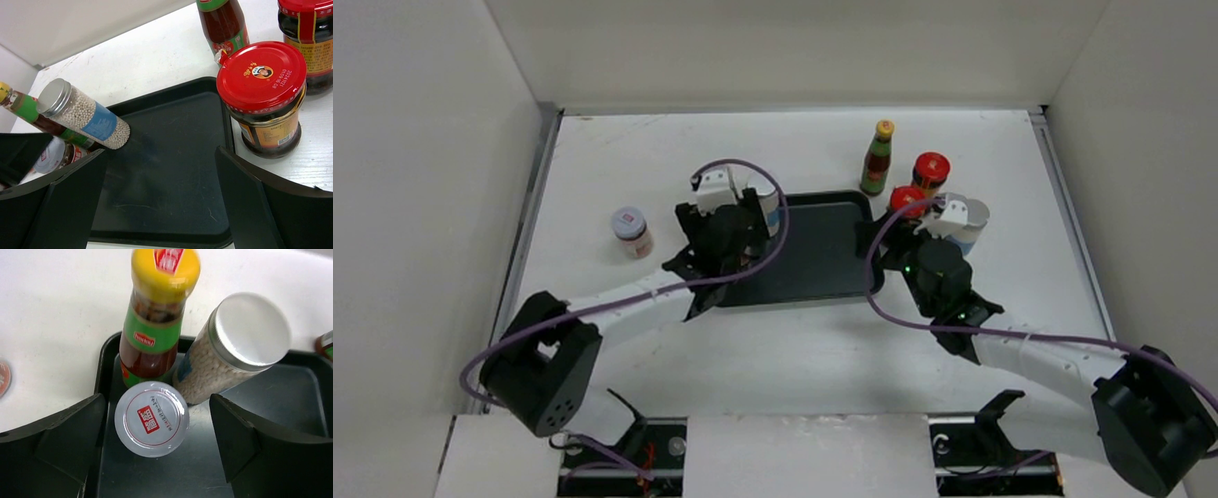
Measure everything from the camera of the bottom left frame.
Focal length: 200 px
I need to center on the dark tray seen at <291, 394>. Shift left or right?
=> right
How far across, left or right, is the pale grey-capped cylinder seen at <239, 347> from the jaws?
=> 56 millimeters to the right
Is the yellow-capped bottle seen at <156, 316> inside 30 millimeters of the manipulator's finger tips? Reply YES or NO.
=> NO
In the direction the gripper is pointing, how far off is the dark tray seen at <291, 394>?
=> about 87 millimeters
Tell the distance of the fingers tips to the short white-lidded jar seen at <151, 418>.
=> about 23 millimeters
